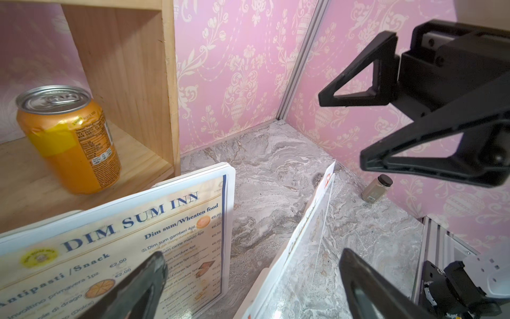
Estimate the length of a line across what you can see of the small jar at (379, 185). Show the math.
True size ≈ 11.2 cm
Endpoints: (366, 201), (388, 176)
Size in pixels = √((388 − 366)² + (201 − 176)²) = 33 px
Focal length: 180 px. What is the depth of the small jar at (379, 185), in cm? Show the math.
Depth = focal length × true size / size in pixels = 180 × 11.2 / 33 = 61.1 cm
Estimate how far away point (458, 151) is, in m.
0.117
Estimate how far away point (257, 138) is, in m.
0.793
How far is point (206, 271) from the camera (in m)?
0.286
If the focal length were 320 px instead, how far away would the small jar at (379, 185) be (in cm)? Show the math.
Depth = focal length × true size / size in pixels = 320 × 11.2 / 33 = 108.6 cm
